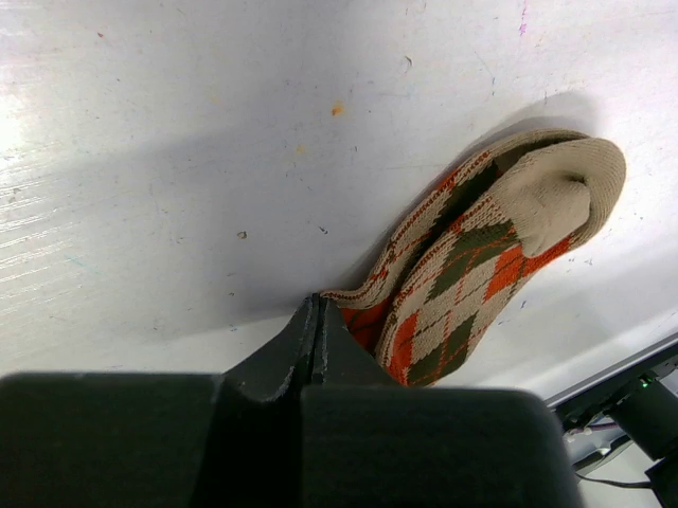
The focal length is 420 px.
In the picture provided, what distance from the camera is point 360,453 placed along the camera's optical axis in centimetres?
3.0

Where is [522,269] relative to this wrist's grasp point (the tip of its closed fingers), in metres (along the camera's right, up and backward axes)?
(0.085, 0.012, -0.027)

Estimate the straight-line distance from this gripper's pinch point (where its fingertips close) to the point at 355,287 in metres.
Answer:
0.01

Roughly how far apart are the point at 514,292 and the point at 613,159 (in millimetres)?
68

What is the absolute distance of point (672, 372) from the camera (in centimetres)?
47.6

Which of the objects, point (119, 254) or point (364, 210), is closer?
point (119, 254)

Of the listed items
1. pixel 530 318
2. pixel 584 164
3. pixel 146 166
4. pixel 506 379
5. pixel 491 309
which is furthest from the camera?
pixel 506 379

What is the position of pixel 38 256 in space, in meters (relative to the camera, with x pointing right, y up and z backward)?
(-0.071, 0.000, -0.097)

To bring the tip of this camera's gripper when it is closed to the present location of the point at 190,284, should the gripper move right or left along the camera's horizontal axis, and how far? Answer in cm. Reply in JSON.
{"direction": "left", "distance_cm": 3.7}

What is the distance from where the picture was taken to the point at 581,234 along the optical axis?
0.556ft

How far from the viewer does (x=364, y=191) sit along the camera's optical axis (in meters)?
0.13

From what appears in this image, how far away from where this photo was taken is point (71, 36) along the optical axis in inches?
2.91

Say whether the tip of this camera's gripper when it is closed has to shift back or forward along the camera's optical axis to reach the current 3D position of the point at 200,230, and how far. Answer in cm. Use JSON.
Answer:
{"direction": "back", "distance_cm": 3.8}

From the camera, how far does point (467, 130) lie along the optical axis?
128mm

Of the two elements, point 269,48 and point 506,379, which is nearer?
point 269,48

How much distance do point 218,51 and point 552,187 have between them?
119 millimetres

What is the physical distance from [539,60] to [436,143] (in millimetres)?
38

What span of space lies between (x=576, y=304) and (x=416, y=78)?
0.21 meters

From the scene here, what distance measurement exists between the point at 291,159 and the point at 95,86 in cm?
4.6

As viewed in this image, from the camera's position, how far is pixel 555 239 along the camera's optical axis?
0.539 feet

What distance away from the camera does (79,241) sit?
3.90 inches

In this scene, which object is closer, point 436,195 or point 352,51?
point 352,51

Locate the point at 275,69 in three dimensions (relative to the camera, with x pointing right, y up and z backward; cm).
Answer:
(-1.4, 4.2, -9.2)

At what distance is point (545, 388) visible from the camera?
0.35 metres

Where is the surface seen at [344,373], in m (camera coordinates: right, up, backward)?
(0.001, -0.023, -0.081)

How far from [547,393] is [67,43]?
1.330ft

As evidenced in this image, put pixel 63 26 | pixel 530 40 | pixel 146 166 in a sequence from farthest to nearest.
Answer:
pixel 530 40 > pixel 146 166 > pixel 63 26
